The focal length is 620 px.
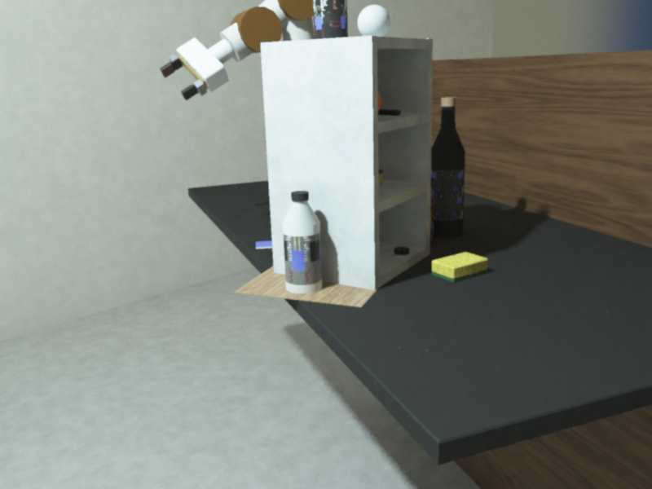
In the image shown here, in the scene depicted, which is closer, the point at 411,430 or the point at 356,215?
the point at 411,430

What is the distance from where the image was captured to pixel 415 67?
1.16 metres

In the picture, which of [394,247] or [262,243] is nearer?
[394,247]

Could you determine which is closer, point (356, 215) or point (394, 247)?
point (356, 215)

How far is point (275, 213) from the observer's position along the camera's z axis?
114.7 cm

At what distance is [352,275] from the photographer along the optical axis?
108.8 centimetres

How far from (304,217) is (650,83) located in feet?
2.44

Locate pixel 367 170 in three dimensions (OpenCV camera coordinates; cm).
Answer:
(6.9, -12.1, 102.0)

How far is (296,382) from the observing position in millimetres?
2723

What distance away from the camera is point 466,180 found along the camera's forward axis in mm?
1855

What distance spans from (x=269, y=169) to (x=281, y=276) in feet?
0.65

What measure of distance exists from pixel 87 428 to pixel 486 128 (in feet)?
6.09

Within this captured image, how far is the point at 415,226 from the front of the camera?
1.25 metres

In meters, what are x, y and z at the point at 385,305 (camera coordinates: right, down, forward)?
(0.097, 0.098, 1.005)

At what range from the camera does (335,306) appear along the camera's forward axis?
1.01 metres

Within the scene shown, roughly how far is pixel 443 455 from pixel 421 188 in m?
0.64

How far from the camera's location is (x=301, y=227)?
1036 mm
